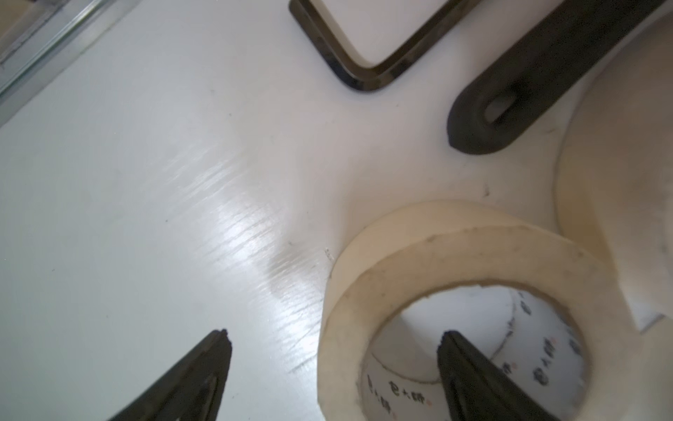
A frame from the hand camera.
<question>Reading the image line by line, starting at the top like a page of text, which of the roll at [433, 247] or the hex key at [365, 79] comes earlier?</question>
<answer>the hex key</answer>
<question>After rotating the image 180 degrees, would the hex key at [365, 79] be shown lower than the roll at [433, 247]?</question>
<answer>yes</answer>
